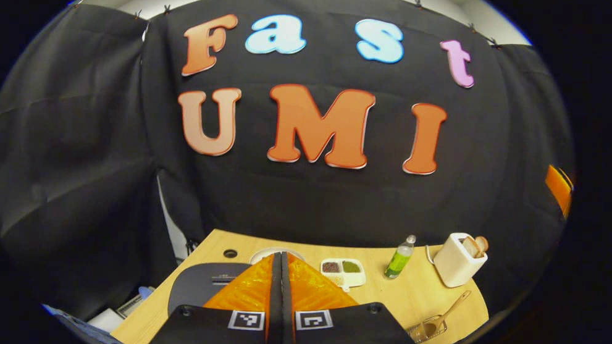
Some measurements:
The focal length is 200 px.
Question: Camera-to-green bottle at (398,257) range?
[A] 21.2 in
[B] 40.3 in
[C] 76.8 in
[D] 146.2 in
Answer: [A]

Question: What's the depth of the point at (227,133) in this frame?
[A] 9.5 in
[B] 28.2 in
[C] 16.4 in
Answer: [B]

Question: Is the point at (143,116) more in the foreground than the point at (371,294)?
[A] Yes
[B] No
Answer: [B]

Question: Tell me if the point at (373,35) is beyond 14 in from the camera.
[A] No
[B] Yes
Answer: [B]

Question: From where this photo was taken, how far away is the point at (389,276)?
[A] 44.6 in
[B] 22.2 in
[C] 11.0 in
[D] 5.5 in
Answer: [B]

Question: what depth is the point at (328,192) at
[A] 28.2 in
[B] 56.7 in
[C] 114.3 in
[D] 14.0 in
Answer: [A]

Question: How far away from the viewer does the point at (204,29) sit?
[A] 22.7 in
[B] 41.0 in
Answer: [A]

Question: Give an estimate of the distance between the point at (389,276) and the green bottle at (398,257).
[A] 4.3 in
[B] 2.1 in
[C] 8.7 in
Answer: [A]

